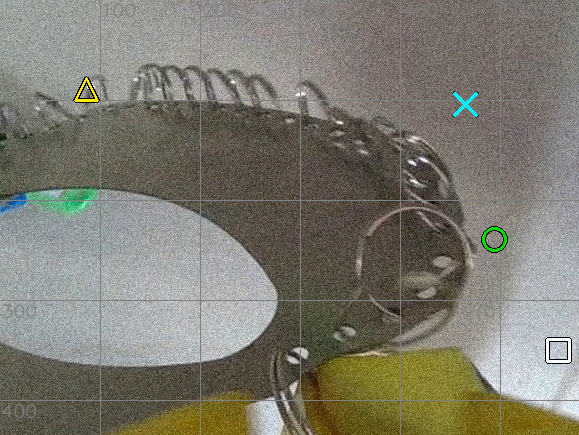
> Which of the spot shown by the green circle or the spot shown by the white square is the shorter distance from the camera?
spot shown by the green circle
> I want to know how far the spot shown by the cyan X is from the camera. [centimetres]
34.3
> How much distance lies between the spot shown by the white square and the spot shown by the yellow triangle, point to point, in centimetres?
43.9
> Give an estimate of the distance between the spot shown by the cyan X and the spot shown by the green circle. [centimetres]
10.9
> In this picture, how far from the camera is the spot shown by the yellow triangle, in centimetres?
25.3
